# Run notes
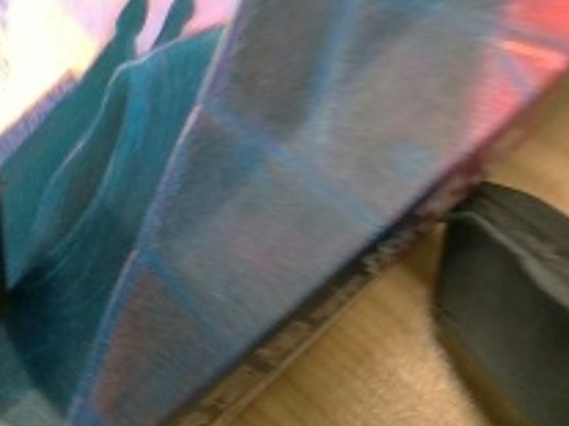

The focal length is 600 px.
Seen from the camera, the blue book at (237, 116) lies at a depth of 3.6 inches.
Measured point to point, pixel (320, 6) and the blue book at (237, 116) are 0.9 inches apart.
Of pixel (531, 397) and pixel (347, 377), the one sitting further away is pixel (347, 377).
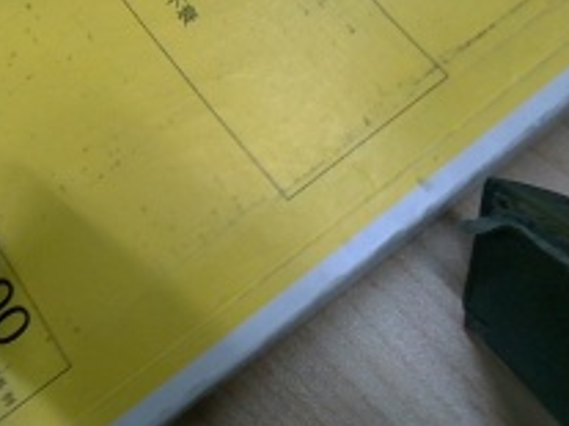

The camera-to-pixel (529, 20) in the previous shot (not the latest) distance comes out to 3.3 inches.
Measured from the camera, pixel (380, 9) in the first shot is 3.6 inches away.
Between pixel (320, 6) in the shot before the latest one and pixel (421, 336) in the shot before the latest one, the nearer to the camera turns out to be pixel (320, 6) in the shot before the latest one.
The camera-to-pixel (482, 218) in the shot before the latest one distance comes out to 3.3 inches.
